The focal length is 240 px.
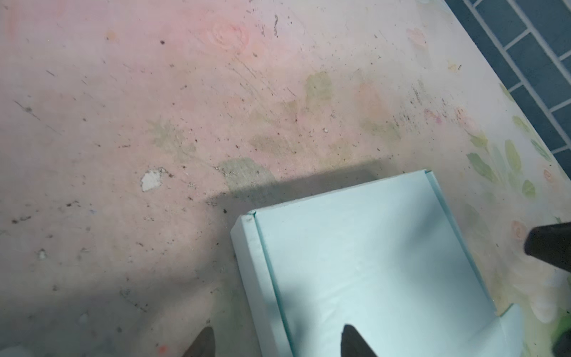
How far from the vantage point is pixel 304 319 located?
0.357ft

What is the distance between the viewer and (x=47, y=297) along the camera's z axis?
0.352 ft

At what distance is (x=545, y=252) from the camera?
12.3cm

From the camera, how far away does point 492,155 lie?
0.326m

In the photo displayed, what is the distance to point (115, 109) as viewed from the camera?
15.5cm

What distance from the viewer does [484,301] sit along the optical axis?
0.161 m

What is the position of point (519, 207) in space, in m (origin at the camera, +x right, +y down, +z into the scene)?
(0.287, 0.034, 0.306)

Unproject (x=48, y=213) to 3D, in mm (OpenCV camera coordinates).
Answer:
(-125, 17, 121)

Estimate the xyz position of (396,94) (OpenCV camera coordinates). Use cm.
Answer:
(12.8, -8.8, 29.0)

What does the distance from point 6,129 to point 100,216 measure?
6.6 centimetres

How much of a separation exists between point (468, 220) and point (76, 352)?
0.330 m

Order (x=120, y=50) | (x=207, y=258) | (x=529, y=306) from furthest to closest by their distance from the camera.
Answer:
1. (x=529, y=306)
2. (x=120, y=50)
3. (x=207, y=258)

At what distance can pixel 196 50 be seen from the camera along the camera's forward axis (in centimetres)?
19.9

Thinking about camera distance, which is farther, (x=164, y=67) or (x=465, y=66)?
(x=465, y=66)

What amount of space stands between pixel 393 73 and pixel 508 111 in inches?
9.21

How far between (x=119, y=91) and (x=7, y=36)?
0.065 metres

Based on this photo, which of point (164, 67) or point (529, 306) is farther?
point (529, 306)

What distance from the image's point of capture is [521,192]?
0.321 m

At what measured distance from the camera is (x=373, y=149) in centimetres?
23.9

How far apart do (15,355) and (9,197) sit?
0.232ft

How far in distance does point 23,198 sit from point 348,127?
0.768 ft

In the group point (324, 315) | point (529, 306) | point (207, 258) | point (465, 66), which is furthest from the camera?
point (465, 66)
